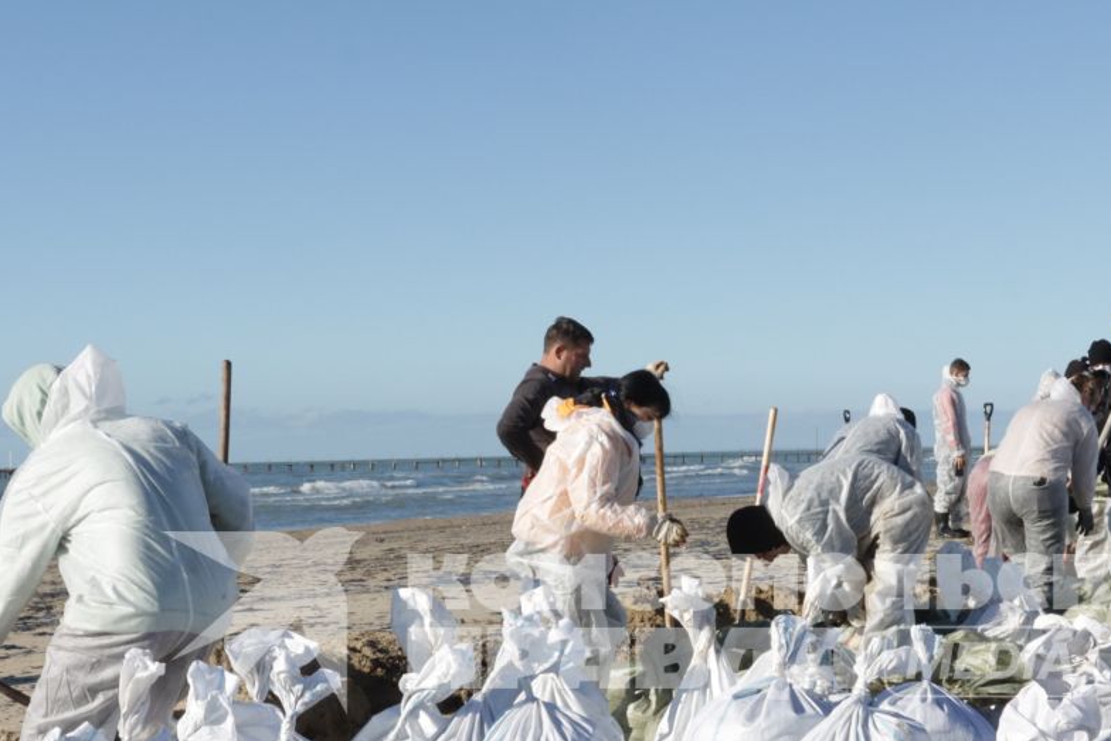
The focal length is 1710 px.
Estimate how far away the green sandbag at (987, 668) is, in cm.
586.7
